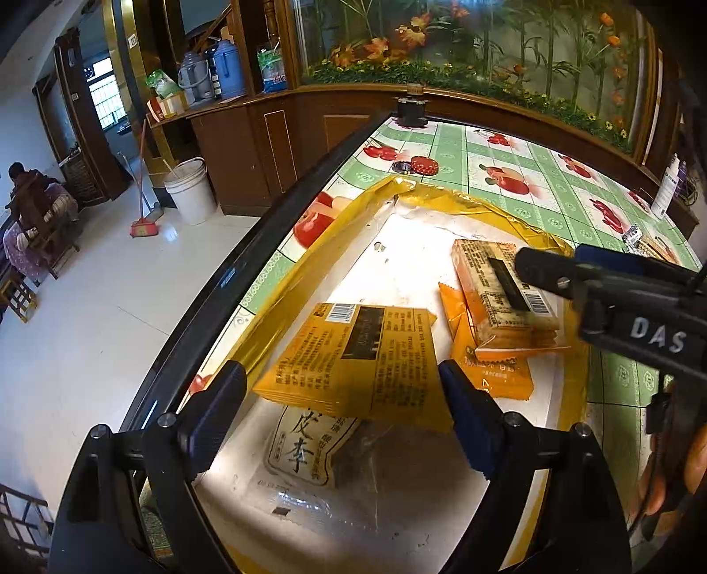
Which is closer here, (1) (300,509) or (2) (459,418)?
(2) (459,418)

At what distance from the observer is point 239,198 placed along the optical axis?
150.7cm

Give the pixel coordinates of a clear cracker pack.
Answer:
[499, 287]

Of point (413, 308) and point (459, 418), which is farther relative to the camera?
point (413, 308)

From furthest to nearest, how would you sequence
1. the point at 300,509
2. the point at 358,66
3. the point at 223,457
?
the point at 358,66
the point at 223,457
the point at 300,509

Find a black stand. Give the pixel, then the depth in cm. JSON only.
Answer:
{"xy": [411, 111], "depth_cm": 43.6}

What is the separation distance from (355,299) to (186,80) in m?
1.567

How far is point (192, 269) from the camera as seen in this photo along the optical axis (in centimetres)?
135.9

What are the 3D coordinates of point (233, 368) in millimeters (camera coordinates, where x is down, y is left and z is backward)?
(32, 42, -99)

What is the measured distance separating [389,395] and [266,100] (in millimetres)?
1383

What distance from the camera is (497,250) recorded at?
191 millimetres

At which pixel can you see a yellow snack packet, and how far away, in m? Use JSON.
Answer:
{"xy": [358, 349], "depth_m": 0.140}

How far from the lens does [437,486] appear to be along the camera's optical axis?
112 millimetres

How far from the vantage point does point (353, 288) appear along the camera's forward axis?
205mm

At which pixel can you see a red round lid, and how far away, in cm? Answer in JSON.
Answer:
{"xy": [424, 164], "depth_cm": 32.1}

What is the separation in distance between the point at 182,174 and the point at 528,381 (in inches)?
76.06

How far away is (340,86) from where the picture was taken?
0.979m

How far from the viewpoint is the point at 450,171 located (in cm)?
32.8

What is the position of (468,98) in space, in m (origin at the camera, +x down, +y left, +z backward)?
(-0.802, -0.540, -0.838)

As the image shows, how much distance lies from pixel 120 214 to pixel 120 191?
778mm

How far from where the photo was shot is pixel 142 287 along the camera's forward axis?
1.310 m
